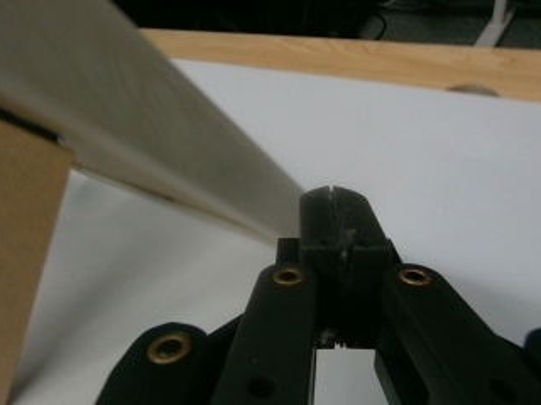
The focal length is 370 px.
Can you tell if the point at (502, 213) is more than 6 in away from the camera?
yes
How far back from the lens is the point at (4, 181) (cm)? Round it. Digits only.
14
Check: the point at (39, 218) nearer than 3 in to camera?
no
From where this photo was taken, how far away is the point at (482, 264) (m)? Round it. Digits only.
0.18
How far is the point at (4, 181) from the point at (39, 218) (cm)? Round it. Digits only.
2
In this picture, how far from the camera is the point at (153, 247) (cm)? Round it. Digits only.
25
